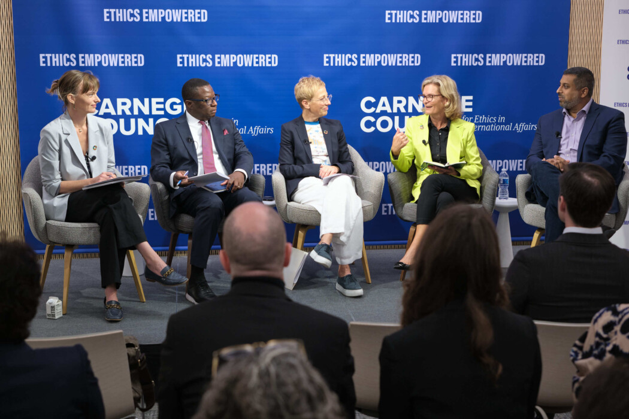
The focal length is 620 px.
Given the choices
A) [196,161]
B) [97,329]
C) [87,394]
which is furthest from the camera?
[196,161]

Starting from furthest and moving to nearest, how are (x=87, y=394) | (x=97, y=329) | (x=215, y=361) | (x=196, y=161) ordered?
(x=196, y=161) > (x=97, y=329) > (x=87, y=394) > (x=215, y=361)

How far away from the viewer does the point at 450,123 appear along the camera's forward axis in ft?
14.6

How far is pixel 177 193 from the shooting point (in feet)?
12.9

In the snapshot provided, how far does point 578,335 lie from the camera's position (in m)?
1.71

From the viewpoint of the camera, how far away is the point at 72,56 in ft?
15.4

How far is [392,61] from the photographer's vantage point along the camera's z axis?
197 inches

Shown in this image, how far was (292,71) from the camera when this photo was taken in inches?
195

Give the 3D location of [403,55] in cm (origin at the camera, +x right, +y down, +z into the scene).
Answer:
(72, -124, 502)

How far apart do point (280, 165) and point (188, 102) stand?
2.51ft

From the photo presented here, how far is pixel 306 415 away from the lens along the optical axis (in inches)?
24.2

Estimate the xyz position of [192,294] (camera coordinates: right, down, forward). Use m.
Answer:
(-0.75, 0.52, 3.80)

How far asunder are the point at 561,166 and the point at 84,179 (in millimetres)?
3101

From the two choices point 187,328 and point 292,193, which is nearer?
point 187,328

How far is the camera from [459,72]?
5.06 m

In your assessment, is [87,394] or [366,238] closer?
[87,394]

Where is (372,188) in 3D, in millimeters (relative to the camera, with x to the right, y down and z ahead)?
(410, -145, 4352)

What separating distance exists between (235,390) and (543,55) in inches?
202

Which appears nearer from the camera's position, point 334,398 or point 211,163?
point 334,398

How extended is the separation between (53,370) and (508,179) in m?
4.52

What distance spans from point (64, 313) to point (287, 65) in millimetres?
2516

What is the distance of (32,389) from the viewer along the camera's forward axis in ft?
4.18

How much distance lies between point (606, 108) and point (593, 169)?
263 centimetres
